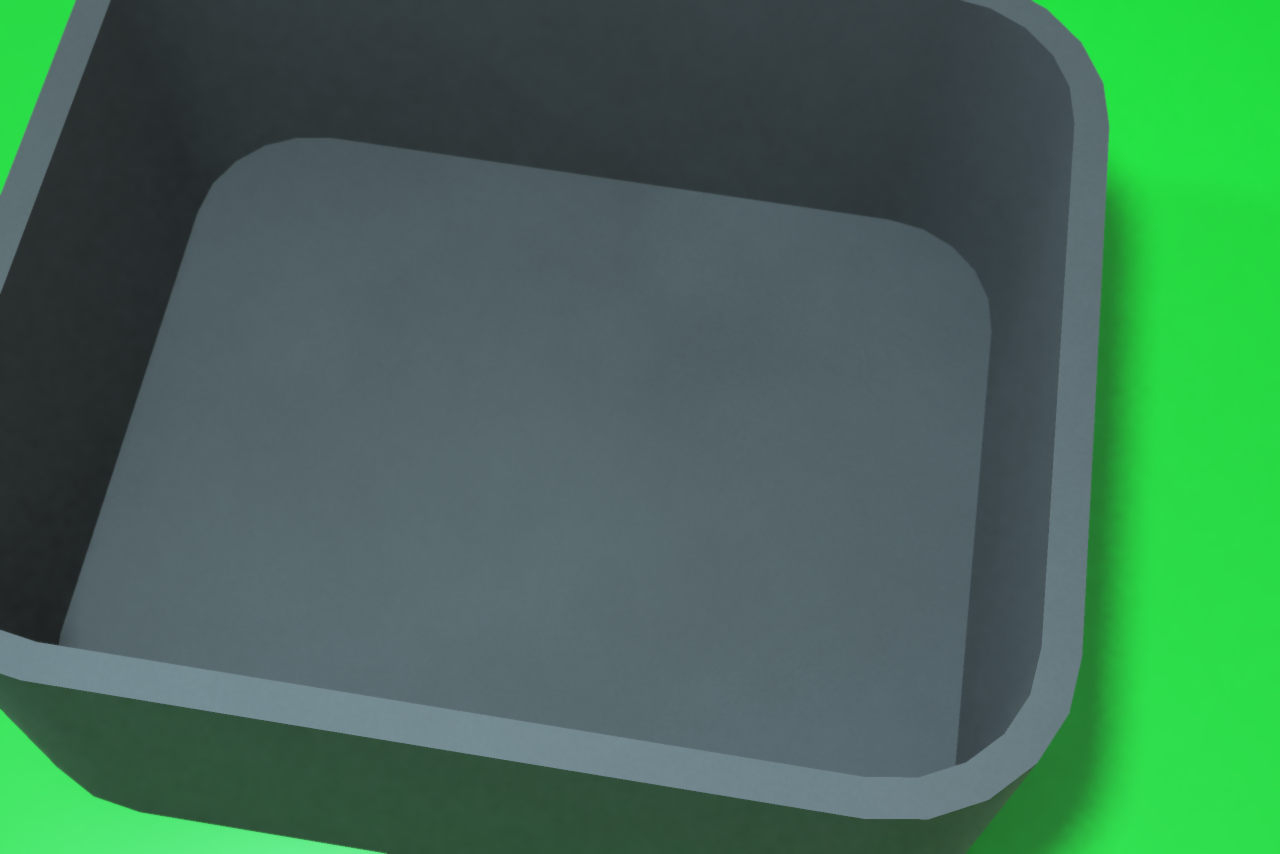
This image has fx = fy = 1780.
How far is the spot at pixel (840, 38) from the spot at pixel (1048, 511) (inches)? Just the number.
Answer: 4.2
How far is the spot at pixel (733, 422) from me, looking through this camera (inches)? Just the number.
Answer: 14.2
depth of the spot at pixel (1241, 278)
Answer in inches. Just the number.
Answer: 15.0
